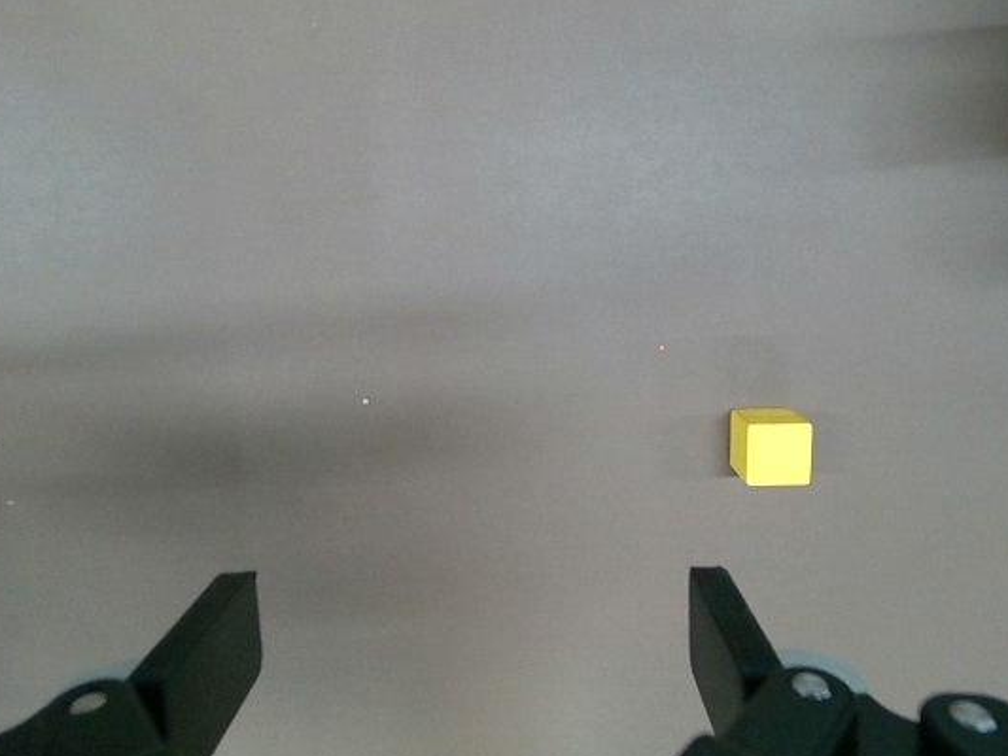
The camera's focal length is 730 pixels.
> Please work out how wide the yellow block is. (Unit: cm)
6.0
